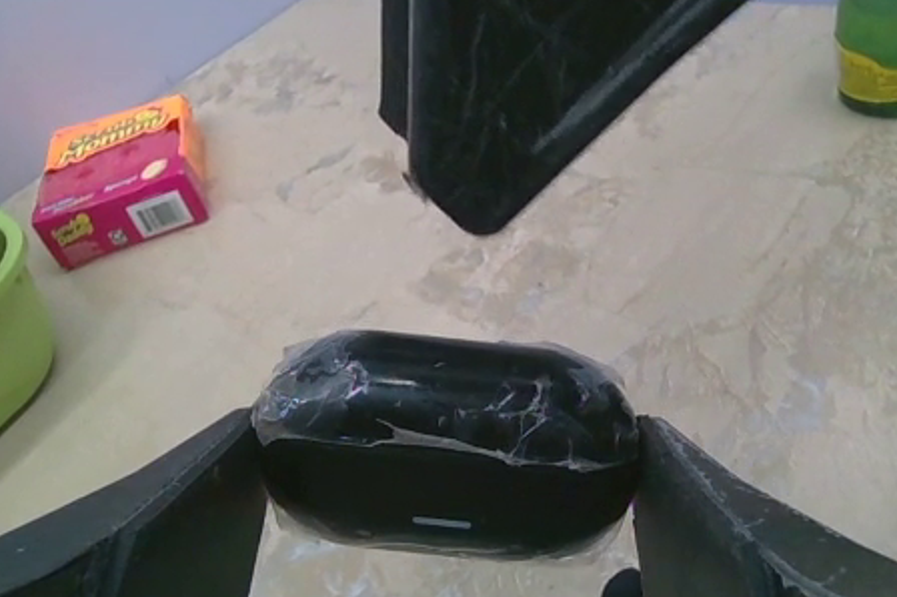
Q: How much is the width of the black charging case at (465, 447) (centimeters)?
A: 3.6 centimetres.
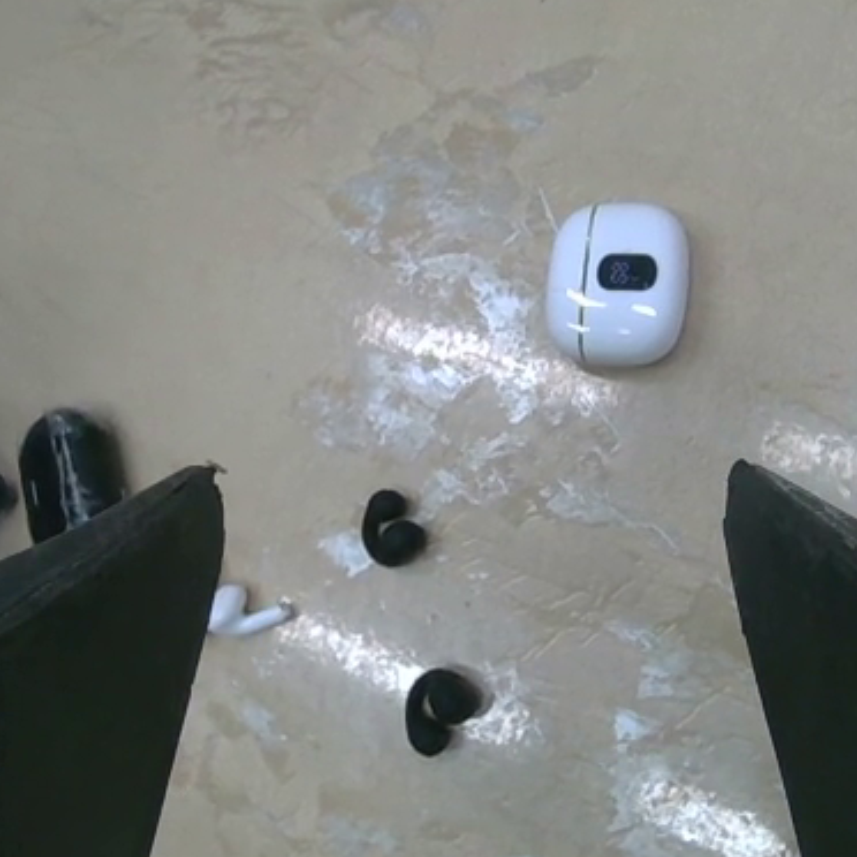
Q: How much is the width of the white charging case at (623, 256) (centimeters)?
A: 4.4 centimetres.
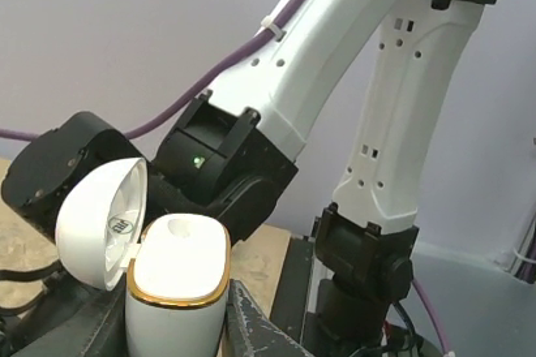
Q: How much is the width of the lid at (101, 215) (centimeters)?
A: 2.1 centimetres.
